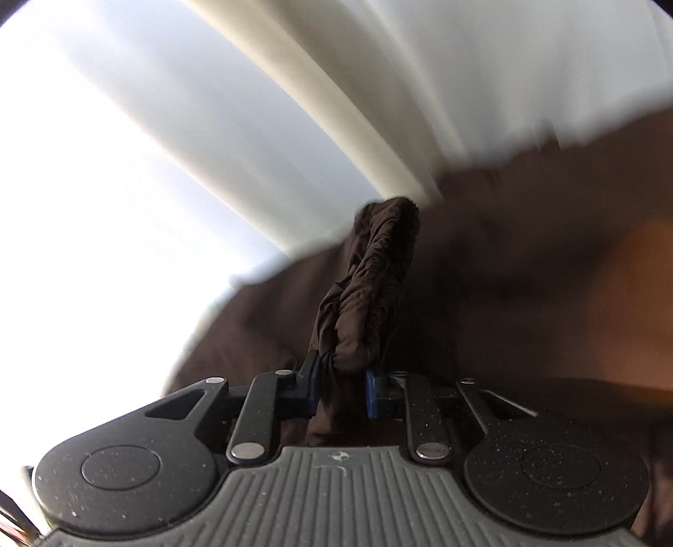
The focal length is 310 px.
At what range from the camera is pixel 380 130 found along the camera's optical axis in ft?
1.07

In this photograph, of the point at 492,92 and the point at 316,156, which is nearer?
the point at 492,92

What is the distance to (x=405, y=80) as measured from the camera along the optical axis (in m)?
0.28

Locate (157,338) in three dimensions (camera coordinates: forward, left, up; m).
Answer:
(0.749, 0.520, -0.150)

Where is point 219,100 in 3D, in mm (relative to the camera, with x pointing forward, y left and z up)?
(338, 165, 244)

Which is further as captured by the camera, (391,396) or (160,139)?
(160,139)

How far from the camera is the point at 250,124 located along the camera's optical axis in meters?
0.37

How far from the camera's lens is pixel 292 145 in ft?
1.27

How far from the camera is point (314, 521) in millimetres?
39

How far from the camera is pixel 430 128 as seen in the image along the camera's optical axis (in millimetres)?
320

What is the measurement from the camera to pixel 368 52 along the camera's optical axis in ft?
0.86

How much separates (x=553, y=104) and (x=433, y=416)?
1.146ft

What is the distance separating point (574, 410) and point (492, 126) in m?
0.31

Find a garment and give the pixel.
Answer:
(374, 286)

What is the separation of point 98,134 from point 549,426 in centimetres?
62.6

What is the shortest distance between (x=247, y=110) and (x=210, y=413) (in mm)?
394

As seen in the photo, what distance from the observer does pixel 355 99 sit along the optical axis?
303 mm

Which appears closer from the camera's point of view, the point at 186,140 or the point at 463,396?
the point at 463,396
